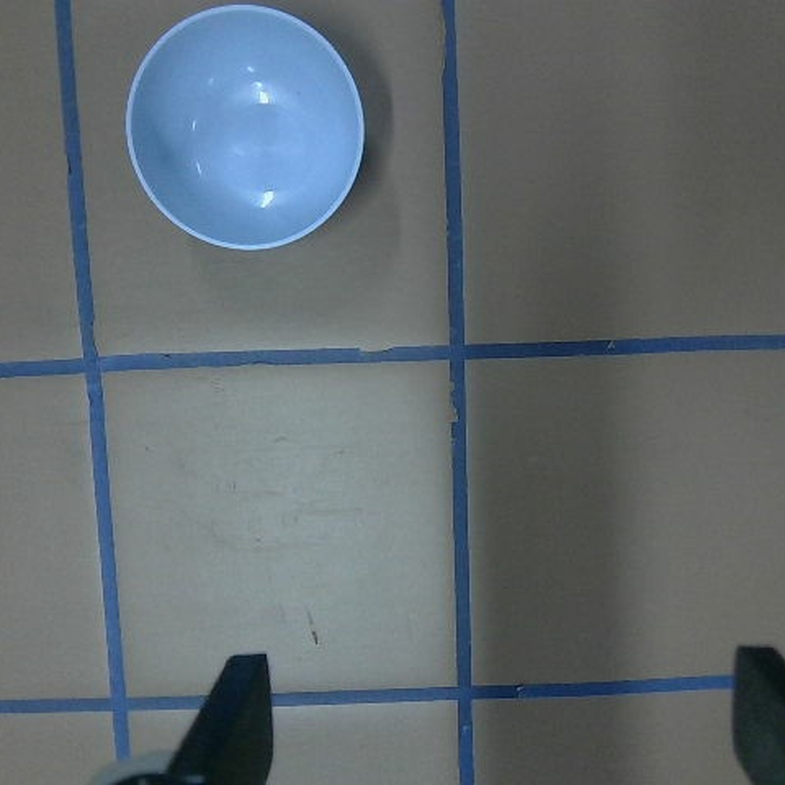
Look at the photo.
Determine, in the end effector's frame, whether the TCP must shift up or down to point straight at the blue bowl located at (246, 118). The gripper should go up.
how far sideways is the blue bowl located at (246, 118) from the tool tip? That's 13.5 centimetres left.
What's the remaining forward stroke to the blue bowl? 33.7 centimetres along the approach axis.
